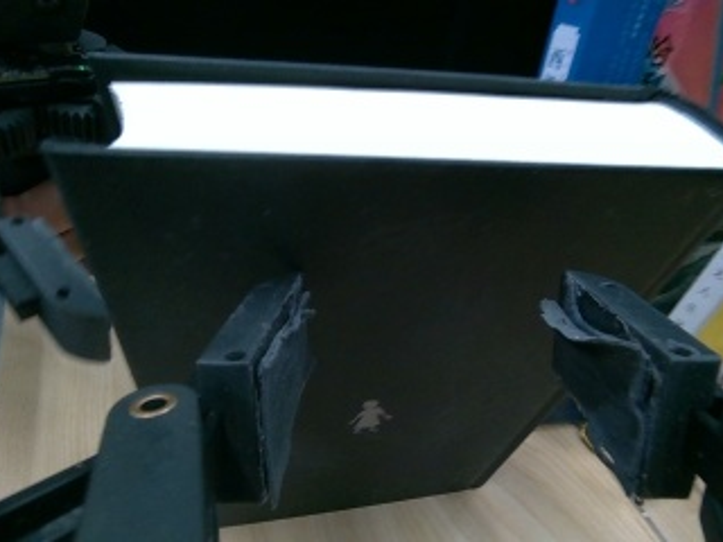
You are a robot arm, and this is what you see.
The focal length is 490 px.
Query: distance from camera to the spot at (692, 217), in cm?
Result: 13.1 cm.
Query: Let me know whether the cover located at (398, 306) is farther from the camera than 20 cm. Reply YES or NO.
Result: NO.
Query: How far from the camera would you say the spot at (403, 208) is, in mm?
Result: 113 mm.
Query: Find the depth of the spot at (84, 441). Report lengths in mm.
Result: 260 mm.
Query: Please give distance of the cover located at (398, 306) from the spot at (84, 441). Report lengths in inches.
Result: 8.6 in.
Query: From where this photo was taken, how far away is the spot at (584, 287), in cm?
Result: 9.1 cm.
